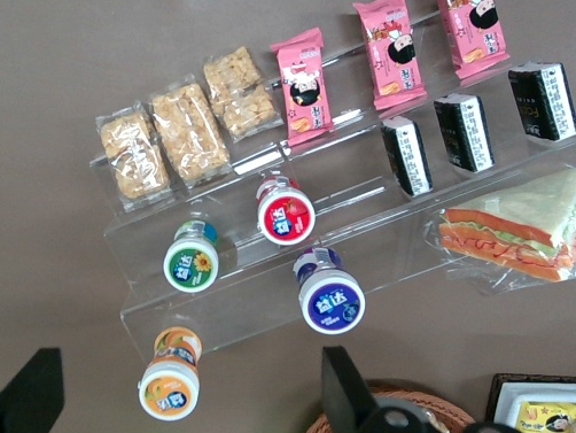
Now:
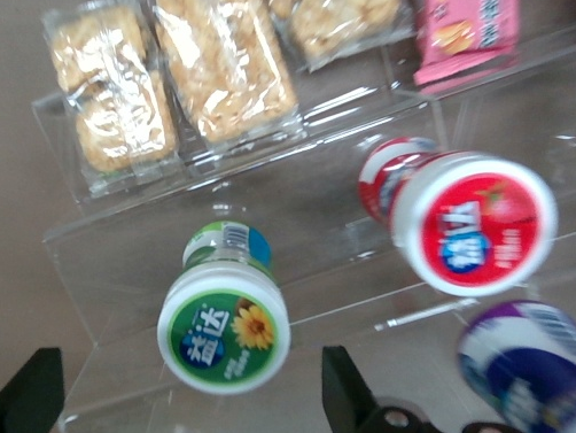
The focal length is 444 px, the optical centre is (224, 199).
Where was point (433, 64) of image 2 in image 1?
[294, 137]
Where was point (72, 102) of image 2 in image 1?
[114, 164]
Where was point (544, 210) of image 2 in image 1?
[310, 209]
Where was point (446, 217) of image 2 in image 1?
[273, 214]
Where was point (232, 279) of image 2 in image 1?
[193, 243]
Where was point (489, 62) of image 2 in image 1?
[322, 134]
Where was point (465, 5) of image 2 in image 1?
[303, 110]
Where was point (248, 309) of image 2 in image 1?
[199, 255]
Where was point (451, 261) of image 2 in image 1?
[277, 231]
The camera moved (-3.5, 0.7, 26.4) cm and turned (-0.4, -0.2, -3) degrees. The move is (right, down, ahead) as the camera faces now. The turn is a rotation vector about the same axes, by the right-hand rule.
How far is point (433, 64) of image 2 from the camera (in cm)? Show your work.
Match in image 1: (294, 137)
Lens distortion: small
Without the rotation = (294, 137) rotated by (0.4, 0.2, 3) degrees = (299, 138)
Shift in x = 299 - 433 = -134 px
Pixels from centre = 299 - 224 = 75 px
Depth = (focal length * move right - pixels from centre * move ahead) / shift = (444 * (-3.5) - 75 * 26.4) / (-134) = (-1554 - 1980) / (-134) = -3534 / (-134) = 26.4 cm
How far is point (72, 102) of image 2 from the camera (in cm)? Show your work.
Match in image 1: (114, 164)
Lens distortion: small
Without the rotation = (114, 164) rotated by (0.4, 0.2, 3) degrees = (118, 155)
Shift in y = 155 - 102 = 53 px
Pixels from centre = 155 - 199 = -44 px
Depth = (focal length * move down - pixels from centre * move ahead) / shift = (444 * 0.7 - (-44) * 26.4) / 53 = (310.8 - (-1161.6)) / 53 = 1472.4 / 53 = 27.8 cm
